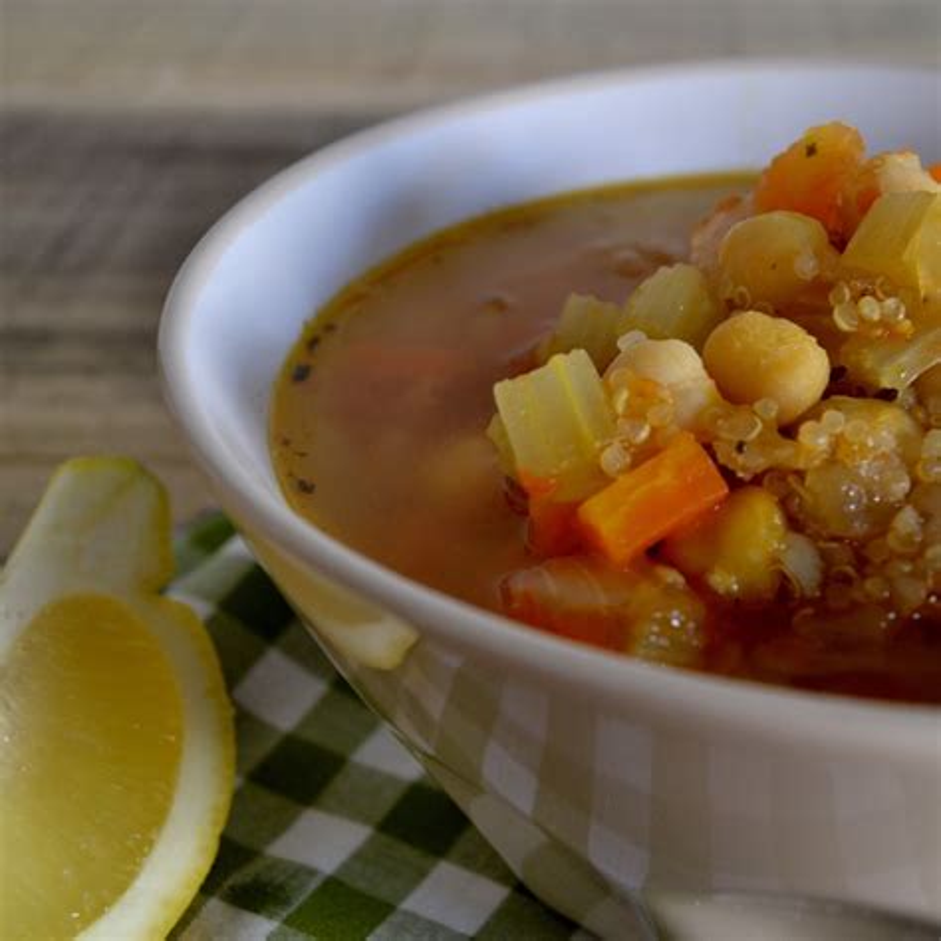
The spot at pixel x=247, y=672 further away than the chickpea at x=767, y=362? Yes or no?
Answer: yes
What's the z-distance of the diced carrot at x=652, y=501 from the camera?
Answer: about 222 mm
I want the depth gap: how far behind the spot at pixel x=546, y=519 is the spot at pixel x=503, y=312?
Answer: about 50 mm
